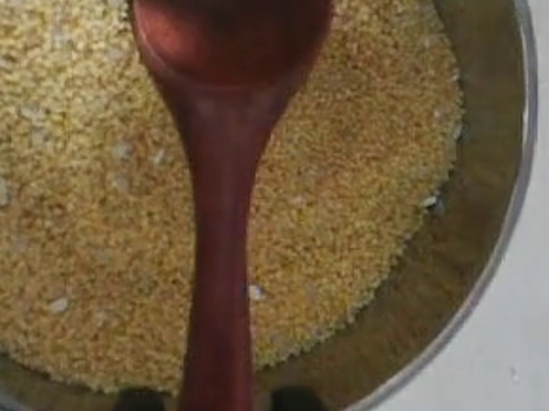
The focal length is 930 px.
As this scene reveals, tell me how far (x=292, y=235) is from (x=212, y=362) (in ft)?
0.321

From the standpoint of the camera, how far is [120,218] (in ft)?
0.623

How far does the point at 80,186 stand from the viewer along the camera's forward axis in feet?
0.606

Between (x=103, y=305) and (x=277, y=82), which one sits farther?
(x=103, y=305)

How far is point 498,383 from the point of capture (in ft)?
0.908

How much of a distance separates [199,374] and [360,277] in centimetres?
10.6

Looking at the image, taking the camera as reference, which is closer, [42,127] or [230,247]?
[230,247]

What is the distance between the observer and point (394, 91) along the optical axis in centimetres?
20.8

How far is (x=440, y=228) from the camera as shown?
0.688 ft

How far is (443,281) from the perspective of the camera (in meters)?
0.201

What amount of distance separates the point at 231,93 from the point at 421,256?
3.27 inches

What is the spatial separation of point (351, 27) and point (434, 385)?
0.113 m

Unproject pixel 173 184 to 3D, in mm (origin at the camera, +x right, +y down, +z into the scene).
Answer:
(-21, -4, 195)

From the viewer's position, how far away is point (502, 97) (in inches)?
7.92

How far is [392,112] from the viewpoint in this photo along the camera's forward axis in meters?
0.208

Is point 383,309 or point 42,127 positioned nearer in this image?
point 42,127

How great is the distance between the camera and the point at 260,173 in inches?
7.99

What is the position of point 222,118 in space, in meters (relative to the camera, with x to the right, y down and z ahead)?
(-0.008, -0.013, 0.139)

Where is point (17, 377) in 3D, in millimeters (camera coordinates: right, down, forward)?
(-48, 32, 171)

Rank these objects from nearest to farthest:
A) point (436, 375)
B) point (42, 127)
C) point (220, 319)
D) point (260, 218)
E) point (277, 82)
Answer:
1. point (220, 319)
2. point (277, 82)
3. point (42, 127)
4. point (260, 218)
5. point (436, 375)

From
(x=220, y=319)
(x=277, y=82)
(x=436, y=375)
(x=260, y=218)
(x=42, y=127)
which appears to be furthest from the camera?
(x=436, y=375)

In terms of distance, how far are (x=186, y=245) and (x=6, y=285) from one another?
0.127 ft

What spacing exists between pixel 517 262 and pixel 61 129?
152 millimetres
